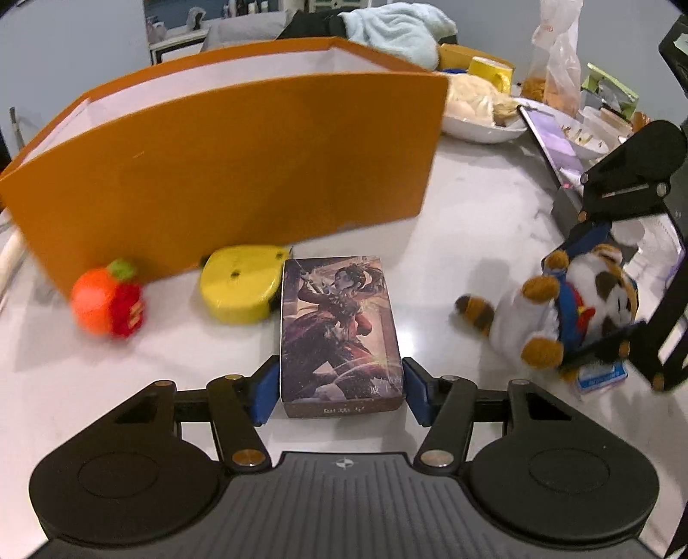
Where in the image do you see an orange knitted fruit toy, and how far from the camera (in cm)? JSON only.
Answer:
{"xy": [105, 299], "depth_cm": 13.9}

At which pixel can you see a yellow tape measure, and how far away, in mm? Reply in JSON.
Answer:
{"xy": [241, 284], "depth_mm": 165}

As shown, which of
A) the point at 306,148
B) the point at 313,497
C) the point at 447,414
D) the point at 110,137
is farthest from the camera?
the point at 306,148

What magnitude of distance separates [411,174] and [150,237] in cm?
16.8

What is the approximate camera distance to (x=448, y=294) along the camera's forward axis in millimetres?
191

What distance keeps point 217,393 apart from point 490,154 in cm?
36.8

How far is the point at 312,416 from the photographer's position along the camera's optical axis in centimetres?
12.6

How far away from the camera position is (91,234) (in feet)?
0.455

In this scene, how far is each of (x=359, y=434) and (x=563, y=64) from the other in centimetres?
60.5

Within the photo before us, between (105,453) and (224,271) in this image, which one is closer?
(105,453)

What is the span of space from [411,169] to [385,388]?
0.466 feet

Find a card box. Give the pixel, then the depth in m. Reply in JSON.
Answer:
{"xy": [340, 331], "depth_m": 0.138}

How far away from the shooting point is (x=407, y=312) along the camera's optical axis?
7.14 inches

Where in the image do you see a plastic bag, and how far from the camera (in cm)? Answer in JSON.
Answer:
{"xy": [555, 60], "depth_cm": 34.7}

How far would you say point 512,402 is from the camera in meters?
0.078

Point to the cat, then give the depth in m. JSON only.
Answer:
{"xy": [568, 310], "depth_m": 0.136}

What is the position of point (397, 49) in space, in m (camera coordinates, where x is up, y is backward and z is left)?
(0.490, -0.524, -0.107)

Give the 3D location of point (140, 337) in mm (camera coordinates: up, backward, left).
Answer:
(-30, -160, 121)

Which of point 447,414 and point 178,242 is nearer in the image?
point 447,414

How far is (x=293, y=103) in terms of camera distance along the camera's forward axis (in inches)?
5.45

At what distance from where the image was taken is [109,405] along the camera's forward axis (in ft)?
0.430

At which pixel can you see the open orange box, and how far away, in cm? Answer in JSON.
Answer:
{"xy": [224, 172], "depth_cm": 15.2}

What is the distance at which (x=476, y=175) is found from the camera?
289 millimetres
